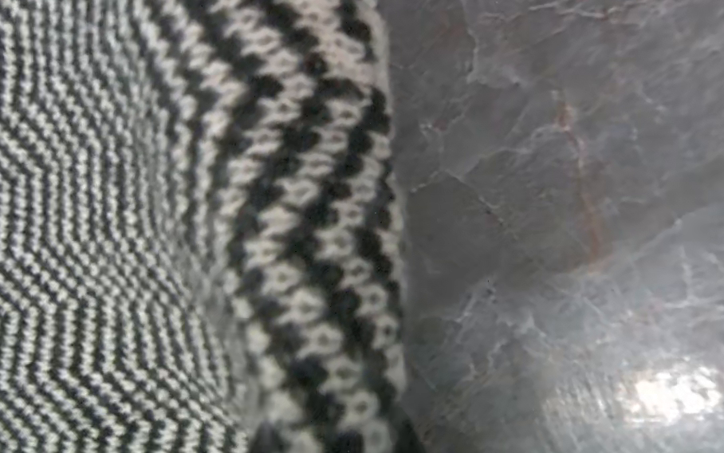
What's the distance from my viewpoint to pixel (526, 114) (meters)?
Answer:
0.136 meters.
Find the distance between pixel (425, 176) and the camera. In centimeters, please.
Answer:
14.8 centimeters.
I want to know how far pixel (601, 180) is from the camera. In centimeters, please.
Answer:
13.5 centimeters.
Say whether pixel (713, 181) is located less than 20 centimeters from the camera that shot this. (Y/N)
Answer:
Y.
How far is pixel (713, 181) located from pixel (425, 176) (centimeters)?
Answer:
6.7 centimeters.
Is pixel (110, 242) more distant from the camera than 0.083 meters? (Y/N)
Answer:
Y.
